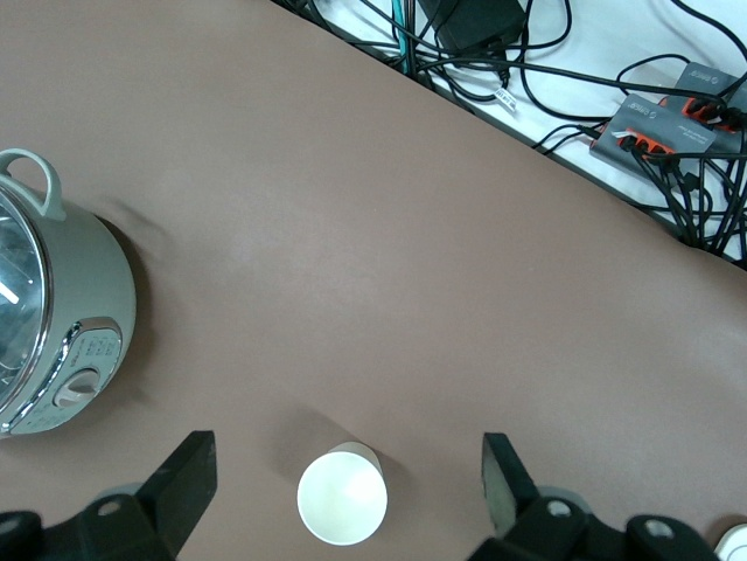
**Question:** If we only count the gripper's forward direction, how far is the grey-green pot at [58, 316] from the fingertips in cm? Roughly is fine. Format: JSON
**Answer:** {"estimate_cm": 21}

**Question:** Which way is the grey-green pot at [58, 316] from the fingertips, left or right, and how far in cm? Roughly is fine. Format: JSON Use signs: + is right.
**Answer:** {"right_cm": -25}

